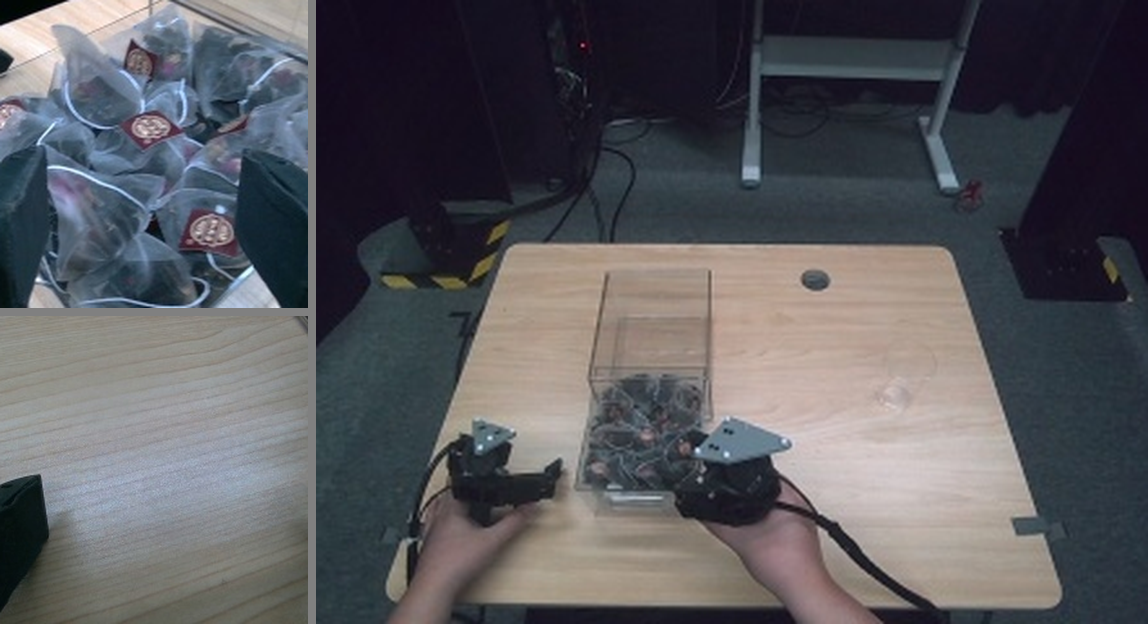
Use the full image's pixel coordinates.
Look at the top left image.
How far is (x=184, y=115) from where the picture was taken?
181 mm

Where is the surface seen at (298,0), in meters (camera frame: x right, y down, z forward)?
(0.125, -0.134, 0.364)

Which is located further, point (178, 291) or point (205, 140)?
point (205, 140)

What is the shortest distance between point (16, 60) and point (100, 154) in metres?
0.26

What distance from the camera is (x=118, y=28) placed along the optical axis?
0.22 m

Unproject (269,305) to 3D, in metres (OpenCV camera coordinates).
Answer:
(0.060, 0.081, 0.214)

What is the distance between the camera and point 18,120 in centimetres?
17.2

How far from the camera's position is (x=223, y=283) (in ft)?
0.43

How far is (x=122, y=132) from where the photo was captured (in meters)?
0.17

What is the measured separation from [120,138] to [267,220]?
0.09 m

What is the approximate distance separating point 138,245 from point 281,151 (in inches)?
2.60

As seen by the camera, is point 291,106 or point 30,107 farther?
point 30,107

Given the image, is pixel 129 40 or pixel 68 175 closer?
pixel 68 175

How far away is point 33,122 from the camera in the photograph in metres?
0.17

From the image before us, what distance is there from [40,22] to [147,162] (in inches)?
12.83

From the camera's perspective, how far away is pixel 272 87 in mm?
190

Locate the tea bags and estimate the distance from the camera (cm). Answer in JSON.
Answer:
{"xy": [153, 172], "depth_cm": 16.1}

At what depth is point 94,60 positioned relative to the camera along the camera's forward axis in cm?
16.9
